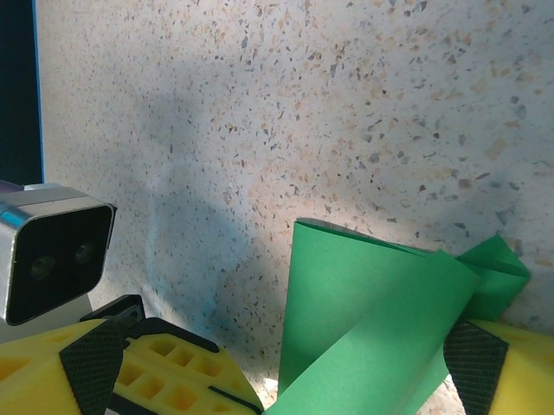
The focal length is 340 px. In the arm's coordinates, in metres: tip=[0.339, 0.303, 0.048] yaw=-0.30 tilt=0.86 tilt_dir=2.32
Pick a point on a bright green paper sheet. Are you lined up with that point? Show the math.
Bright green paper sheet: pixel (382, 328)
Going straight down, the gripper lands at: (355, 304)
Offset right in the picture ≈ 0.019 m
Offset up in the picture ≈ 0.003 m
Picture right, in the arm's axes = (cos(yaw), sin(yaw)) = (cos(-0.30), sin(-0.30)) = (0.955, -0.296)
Picture up, in the arm's axes = (-sin(yaw), cos(yaw)) = (0.296, 0.955)
Move = offset right × picture right + offset up × picture up = 0.019 × (0.955, -0.296) + 0.003 × (0.296, 0.955) = (0.019, -0.003) m
New position = tip + move = (0.339, 0.303) + (0.019, -0.003) = (0.358, 0.300) m
Length of the move = √(0.019² + (-0.003)²) = 0.019 m
Lined up (within 0.02 m)? 0.019 < 0.02, so yes
